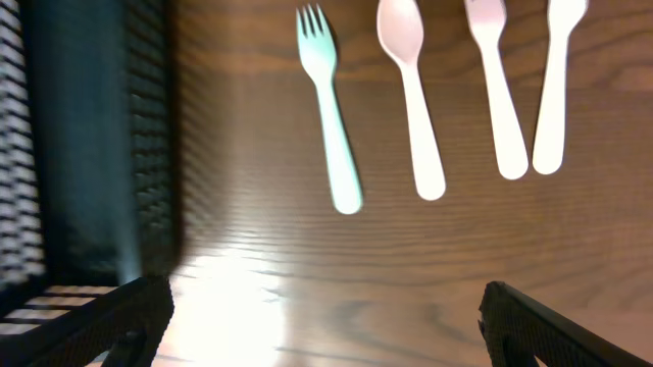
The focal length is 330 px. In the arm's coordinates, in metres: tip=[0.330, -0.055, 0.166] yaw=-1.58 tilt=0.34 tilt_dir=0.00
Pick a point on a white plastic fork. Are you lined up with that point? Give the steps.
White plastic fork: pixel (318, 56)
Going straight down, the gripper lands at: (325, 206)
Offset right in the picture ≈ -0.006 m
Offset up in the picture ≈ 0.118 m
Picture right, in the arm's axes = (cos(yaw), sin(yaw)) = (cos(-1.58), sin(-1.58)) = (-0.009, -1.000)
Picture up, in the arm's axes = (-sin(yaw), cos(yaw)) = (1.000, -0.009)
Move = offset right × picture right + offset up × picture up = -0.006 × (-0.009, -1.000) + 0.118 × (1.000, -0.009) = (0.118, 0.005) m
New position = tip + move = (0.330, -0.055) + (0.118, 0.005) = (0.448, -0.050) m
Distance to move = √(0.118² + 0.005²) = 0.118 m
Lined up (within 0.02 m)? 0.118 ≥ 0.02, so no
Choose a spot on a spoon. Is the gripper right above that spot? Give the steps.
Spoon: pixel (400, 29)
Going straight down, the gripper lands at: (325, 206)
Offset right in the picture ≈ 0.057 m
Offset up in the picture ≈ 0.139 m
Picture right, in the arm's axes = (cos(yaw), sin(yaw)) = (cos(-1.58), sin(-1.58)) = (-0.009, -1.000)
Picture up, in the arm's axes = (-sin(yaw), cos(yaw)) = (1.000, -0.009)
Move = offset right × picture right + offset up × picture up = 0.057 × (-0.009, -1.000) + 0.139 × (1.000, -0.009) = (0.138, -0.058) m
New position = tip + move = (0.330, -0.055) + (0.138, -0.058) = (0.468, -0.113) m
Distance to move = √(0.138² + (-0.058)²) = 0.150 m
Lined up (within 0.02 m)? 0.150 ≥ 0.02, so no
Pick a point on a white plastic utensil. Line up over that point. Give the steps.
White plastic utensil: pixel (547, 143)
Going straight down, the gripper lands at: (325, 206)
Offset right in the picture ≈ 0.175 m
Offset up in the picture ≈ 0.053 m
Picture right, in the arm's axes = (cos(yaw), sin(yaw)) = (cos(-1.58), sin(-1.58)) = (-0.009, -1.000)
Picture up, in the arm's axes = (-sin(yaw), cos(yaw)) = (1.000, -0.009)
Move = offset right × picture right + offset up × picture up = 0.175 × (-0.009, -1.000) + 0.053 × (1.000, -0.009) = (0.051, -0.175) m
New position = tip + move = (0.330, -0.055) + (0.051, -0.175) = (0.381, -0.230) m
Distance to move = √(0.051² + (-0.175)²) = 0.182 m
Lined up to begin with (within 0.02 m)? 0.182 ≥ 0.02, so no
